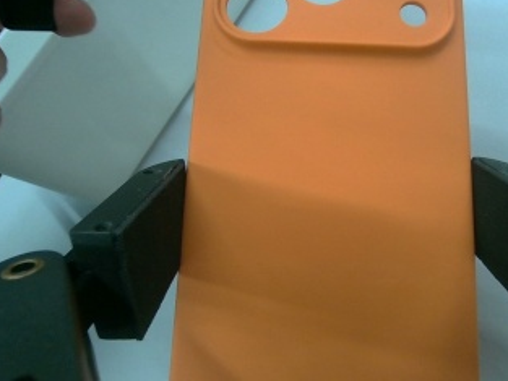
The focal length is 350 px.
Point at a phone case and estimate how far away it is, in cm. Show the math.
Location: (327, 294)
Edge pixels: (187, 186), (469, 186)
Span in the image = 469 - 187 = 282 px
Real span ≈ 6.5 cm
Distance = focal length · real span / span in the image = 350 · 6.5 / 282 = 8.1 cm
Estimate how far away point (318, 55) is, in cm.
8.5
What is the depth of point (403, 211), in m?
0.08
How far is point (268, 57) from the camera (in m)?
0.09
